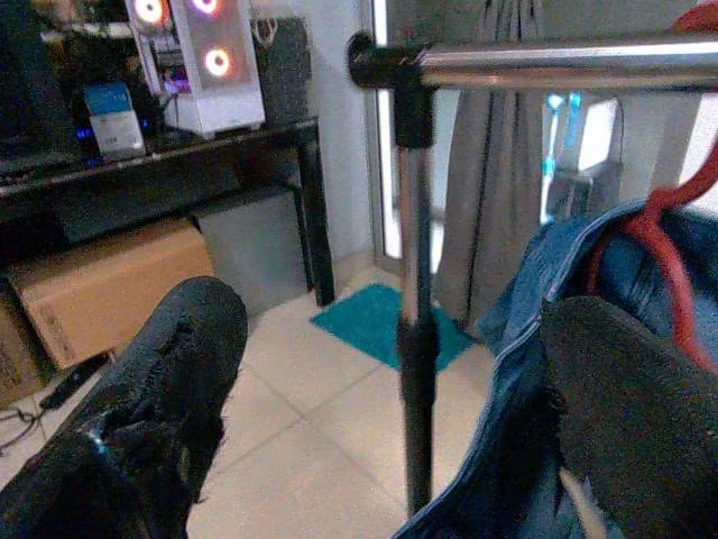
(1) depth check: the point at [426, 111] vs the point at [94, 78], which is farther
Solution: The point at [94, 78].
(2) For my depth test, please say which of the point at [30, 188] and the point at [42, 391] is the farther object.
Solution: The point at [42, 391].
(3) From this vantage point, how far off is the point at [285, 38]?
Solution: 48.6 inches.
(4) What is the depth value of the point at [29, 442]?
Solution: 44.8 inches.
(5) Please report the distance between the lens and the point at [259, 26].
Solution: 46.8 inches.
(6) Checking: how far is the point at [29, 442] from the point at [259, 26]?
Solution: 48.0 inches.
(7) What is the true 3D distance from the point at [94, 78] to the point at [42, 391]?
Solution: 34.9 inches.
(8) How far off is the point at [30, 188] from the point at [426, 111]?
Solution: 40.0 inches.
